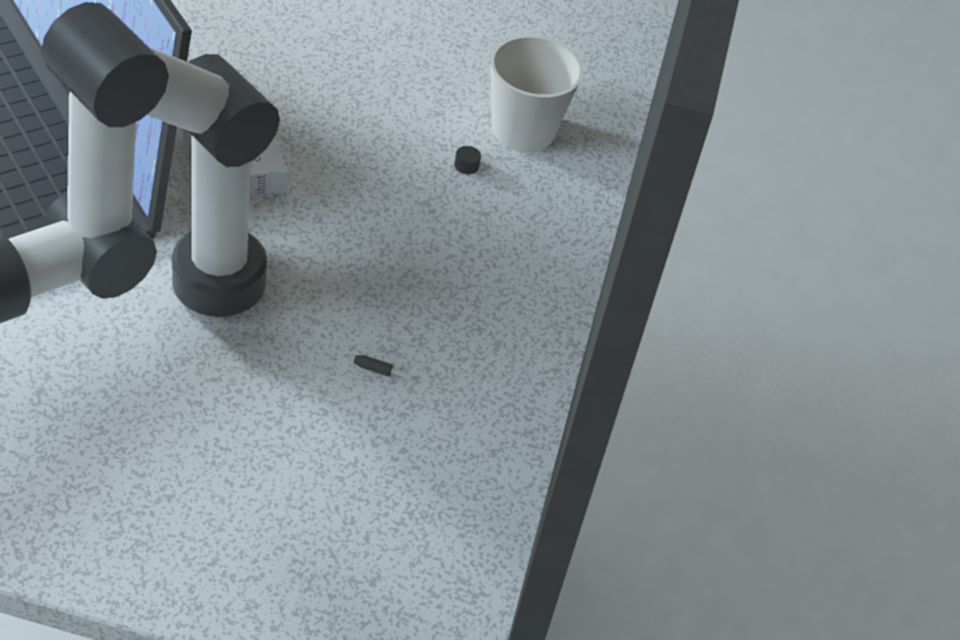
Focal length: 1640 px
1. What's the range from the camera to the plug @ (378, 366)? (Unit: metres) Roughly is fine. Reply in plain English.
Roughly 1.3 m from the viewpoint.
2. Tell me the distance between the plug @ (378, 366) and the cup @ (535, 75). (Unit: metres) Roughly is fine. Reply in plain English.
approx 0.4 m
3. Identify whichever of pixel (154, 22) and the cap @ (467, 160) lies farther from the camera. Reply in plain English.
The cap @ (467, 160) is deeper.
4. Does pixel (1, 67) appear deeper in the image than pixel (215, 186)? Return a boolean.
True
